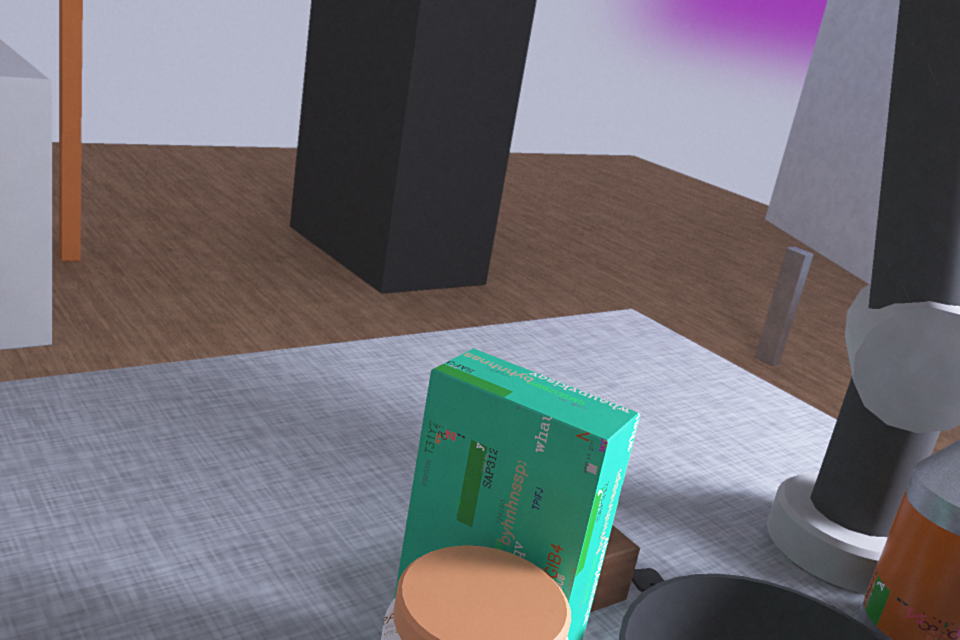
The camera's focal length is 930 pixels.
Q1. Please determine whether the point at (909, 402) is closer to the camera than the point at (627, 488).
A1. Yes.

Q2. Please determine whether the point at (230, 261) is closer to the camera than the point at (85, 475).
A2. No.

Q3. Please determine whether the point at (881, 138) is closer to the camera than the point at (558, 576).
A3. No.

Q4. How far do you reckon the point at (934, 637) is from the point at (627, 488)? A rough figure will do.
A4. 23 cm.

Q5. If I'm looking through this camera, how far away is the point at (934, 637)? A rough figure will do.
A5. 55 cm.

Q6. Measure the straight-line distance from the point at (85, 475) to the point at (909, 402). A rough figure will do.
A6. 53 cm.

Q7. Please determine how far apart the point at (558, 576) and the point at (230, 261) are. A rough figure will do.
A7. 301 cm.

